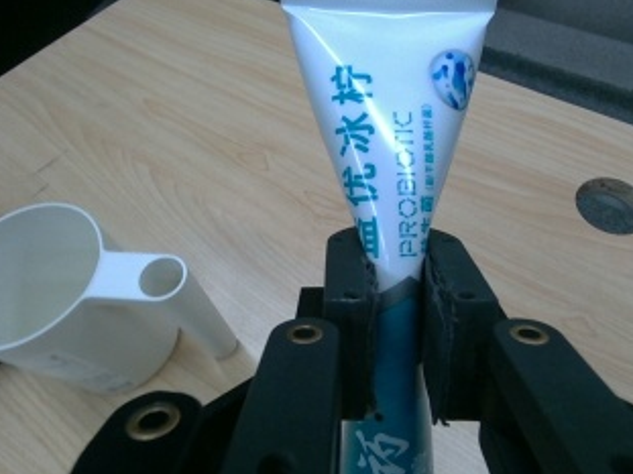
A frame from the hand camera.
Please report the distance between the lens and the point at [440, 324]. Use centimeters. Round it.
8 centimeters.
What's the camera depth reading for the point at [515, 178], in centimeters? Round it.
32 centimeters.
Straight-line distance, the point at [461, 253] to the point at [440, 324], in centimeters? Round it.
2 centimeters.
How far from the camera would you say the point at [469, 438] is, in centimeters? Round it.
23 centimeters.
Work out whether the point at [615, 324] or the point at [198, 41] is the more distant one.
The point at [198, 41].
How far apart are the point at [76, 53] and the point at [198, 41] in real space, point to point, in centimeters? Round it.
13 centimeters.
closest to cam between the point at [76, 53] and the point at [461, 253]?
The point at [461, 253].
